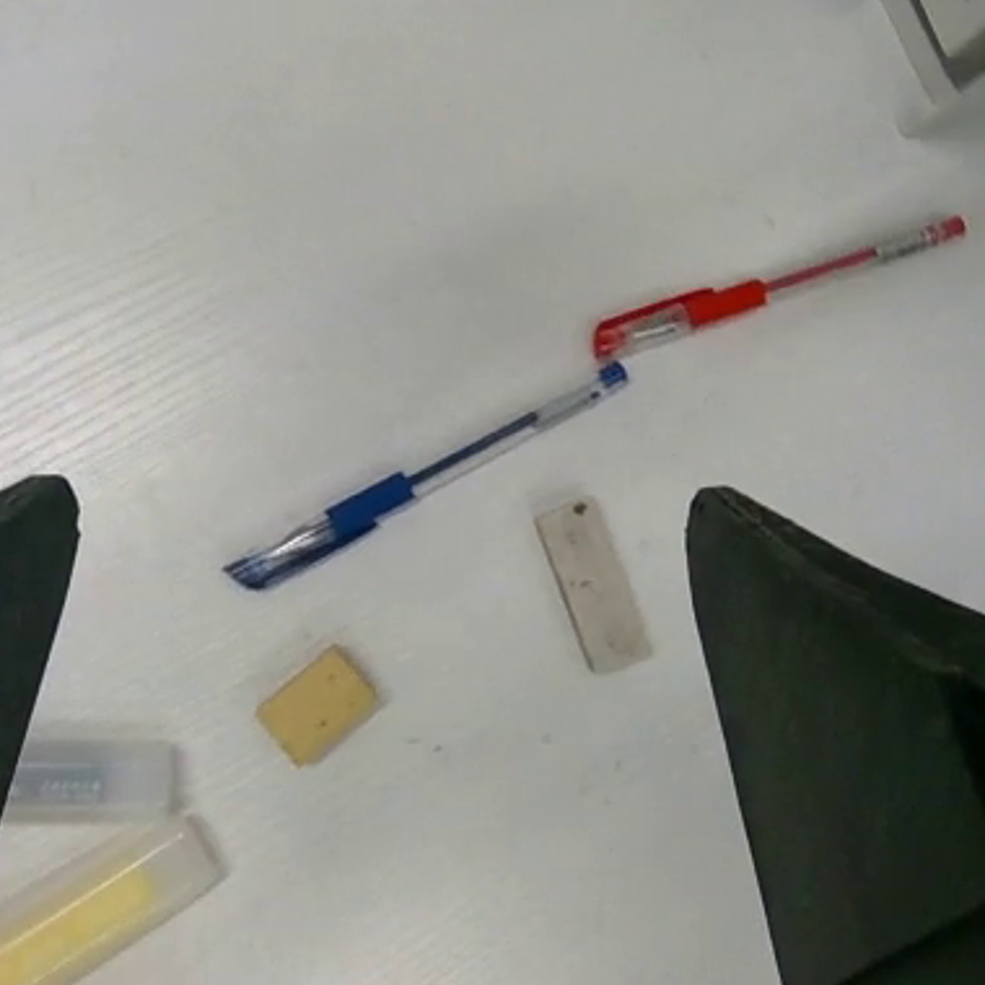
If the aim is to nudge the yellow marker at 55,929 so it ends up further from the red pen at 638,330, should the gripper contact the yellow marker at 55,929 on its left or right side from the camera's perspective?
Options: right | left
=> right
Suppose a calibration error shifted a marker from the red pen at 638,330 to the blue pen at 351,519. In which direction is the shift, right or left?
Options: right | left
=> left
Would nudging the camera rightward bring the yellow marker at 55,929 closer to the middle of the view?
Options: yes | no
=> no
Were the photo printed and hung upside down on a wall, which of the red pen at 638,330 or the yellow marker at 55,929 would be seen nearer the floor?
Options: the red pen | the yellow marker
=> the red pen
